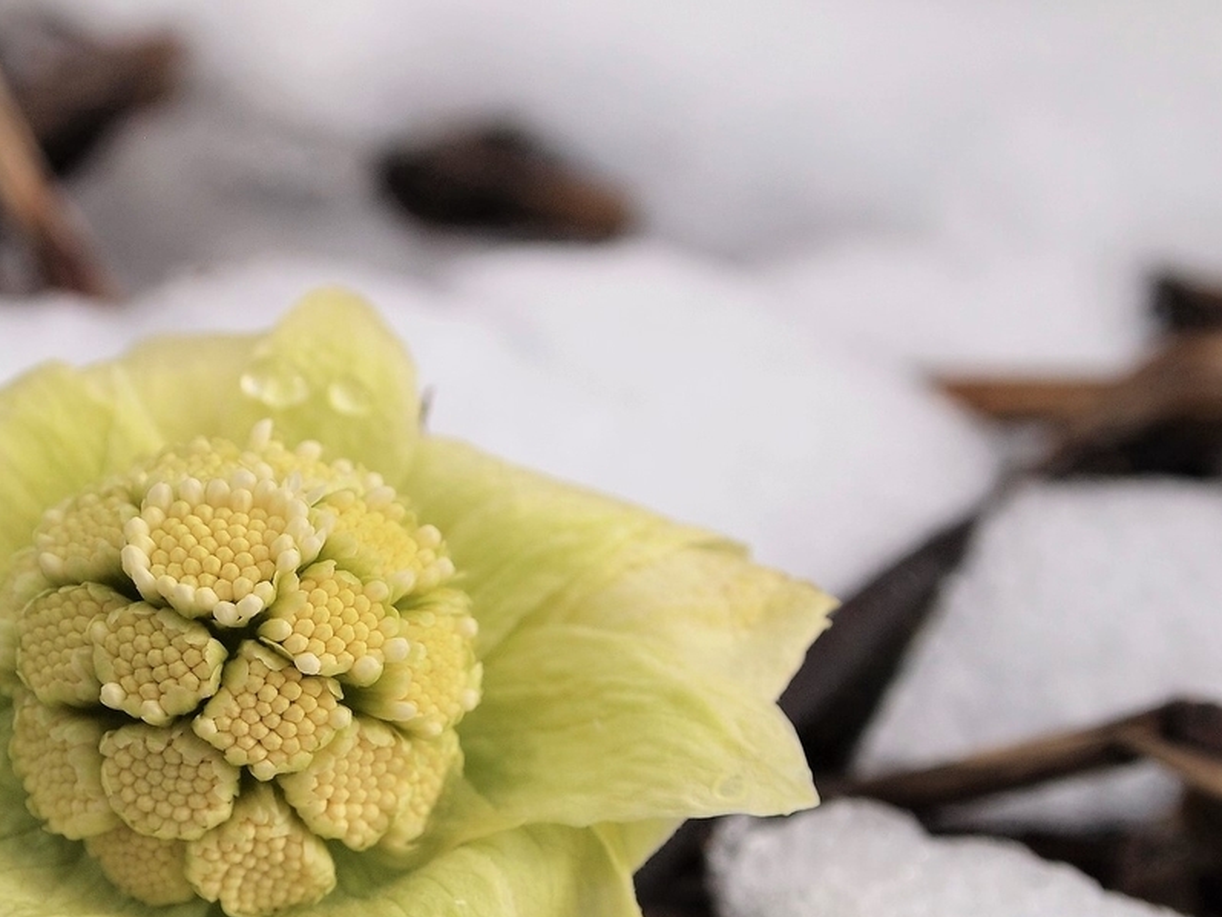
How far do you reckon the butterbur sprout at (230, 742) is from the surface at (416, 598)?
1.7 centimeters.

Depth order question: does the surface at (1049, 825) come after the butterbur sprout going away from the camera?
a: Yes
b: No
a

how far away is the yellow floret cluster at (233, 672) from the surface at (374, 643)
0.9 centimeters.

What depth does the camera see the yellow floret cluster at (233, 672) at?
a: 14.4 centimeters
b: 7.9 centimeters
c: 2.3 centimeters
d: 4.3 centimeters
a

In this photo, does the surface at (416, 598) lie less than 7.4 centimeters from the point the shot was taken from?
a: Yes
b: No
b

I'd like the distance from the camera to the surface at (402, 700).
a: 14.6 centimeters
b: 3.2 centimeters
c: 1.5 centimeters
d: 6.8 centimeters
a

